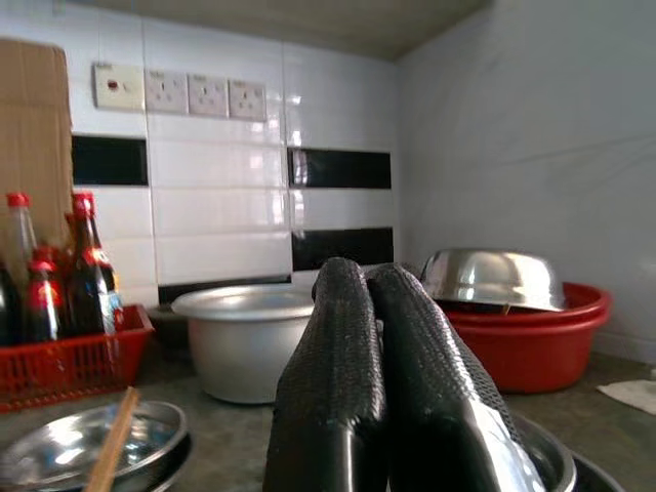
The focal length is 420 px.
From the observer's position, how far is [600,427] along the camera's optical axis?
41.7 cm

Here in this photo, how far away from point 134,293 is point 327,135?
0.524 meters

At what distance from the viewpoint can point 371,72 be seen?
1.006m

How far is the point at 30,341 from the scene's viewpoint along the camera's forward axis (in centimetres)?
54.5

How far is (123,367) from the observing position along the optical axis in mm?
567

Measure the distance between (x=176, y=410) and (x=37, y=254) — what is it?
0.350 m

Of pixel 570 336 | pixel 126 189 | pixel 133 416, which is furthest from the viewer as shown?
pixel 126 189

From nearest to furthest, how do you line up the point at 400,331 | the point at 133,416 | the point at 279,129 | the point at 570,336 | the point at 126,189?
the point at 400,331 → the point at 133,416 → the point at 570,336 → the point at 126,189 → the point at 279,129

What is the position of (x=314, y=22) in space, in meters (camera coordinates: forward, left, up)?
(0.834, 0.026, 0.439)

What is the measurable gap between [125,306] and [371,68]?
759mm

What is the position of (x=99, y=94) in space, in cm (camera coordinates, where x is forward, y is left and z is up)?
(73.7, 40.3, 25.9)

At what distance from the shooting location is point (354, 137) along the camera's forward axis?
3.226 ft

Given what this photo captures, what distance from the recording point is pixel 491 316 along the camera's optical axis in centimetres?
48.8

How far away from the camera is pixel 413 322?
7.2cm

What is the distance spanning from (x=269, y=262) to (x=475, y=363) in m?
0.838

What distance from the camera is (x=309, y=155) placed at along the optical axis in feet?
3.059

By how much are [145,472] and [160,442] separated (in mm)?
54

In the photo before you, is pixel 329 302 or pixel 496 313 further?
pixel 496 313

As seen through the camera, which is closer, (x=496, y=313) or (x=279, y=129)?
(x=496, y=313)

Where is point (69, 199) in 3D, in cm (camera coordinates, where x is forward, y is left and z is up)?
(70.9, 44.1, 7.0)

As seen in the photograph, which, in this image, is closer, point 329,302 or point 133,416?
point 329,302

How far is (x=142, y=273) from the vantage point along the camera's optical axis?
77.5 cm

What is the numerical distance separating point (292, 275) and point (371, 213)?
0.247 metres
